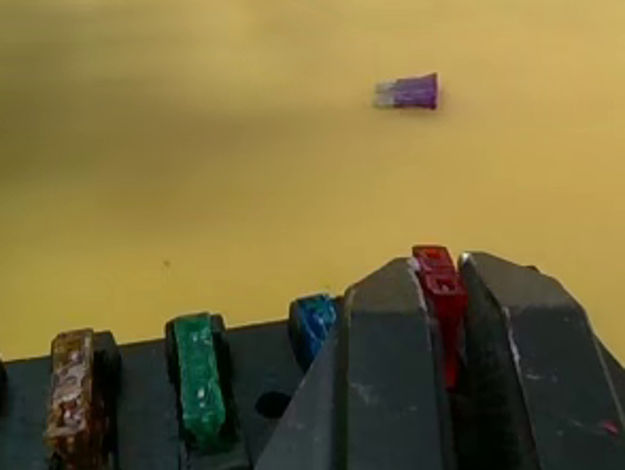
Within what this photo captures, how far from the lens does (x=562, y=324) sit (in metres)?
0.078

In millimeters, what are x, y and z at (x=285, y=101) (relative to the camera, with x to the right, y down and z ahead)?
(-7, -37, 232)

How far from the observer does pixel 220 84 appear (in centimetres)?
24.1

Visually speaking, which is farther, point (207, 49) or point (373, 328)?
point (207, 49)

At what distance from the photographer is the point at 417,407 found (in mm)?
69

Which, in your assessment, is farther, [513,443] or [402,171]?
[402,171]

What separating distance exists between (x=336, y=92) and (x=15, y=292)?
4.31 inches

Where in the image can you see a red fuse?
[434,279]

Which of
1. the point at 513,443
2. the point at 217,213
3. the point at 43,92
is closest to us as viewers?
the point at 513,443

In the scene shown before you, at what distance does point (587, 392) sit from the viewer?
0.225 ft

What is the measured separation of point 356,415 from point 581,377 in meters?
0.019

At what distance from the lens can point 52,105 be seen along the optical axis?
0.230 metres

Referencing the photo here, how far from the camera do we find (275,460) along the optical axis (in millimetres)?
73

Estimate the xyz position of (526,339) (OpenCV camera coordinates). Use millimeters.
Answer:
(19, 9, 75)

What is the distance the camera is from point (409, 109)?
0.743ft

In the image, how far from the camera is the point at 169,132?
0.216 meters

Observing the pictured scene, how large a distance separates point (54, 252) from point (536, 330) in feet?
0.398

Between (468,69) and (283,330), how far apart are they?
0.506ft
